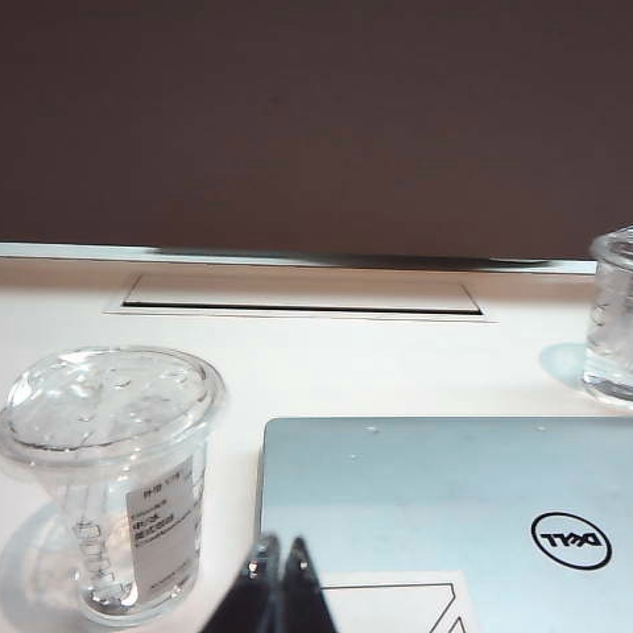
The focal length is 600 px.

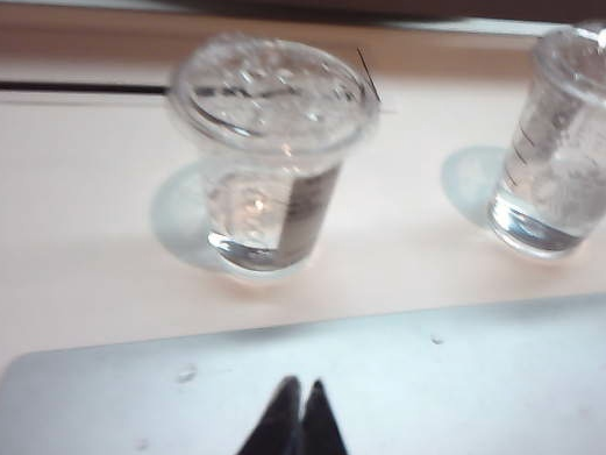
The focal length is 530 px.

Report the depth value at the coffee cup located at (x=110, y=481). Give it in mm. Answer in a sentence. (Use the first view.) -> The distance between the lens and the coffee cup located at (x=110, y=481) is 226 millimetres.
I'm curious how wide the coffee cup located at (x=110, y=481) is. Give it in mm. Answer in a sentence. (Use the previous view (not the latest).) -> The width of the coffee cup located at (x=110, y=481) is 84 millimetres.
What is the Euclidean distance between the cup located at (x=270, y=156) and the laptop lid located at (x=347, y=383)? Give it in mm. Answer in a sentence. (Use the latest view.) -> The distance separating the cup located at (x=270, y=156) and the laptop lid located at (x=347, y=383) is roughly 105 millimetres.
